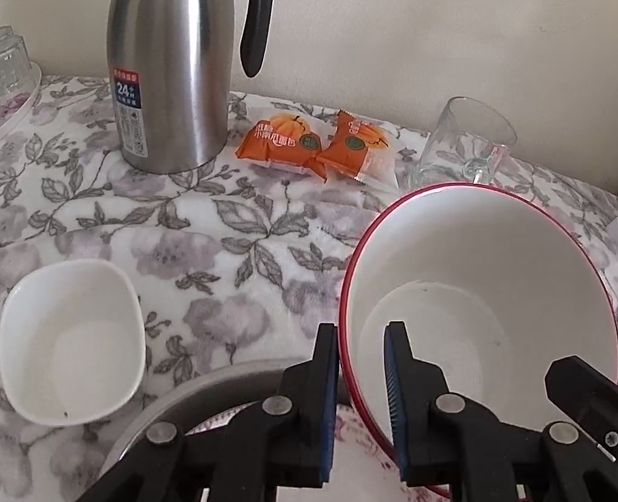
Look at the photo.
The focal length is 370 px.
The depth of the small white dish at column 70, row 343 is 246 mm.
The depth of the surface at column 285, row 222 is 339 mm.
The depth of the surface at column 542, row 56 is 396 mm.
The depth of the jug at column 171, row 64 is 278 mm.
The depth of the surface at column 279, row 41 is 437 mm.
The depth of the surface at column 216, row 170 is 378 mm.
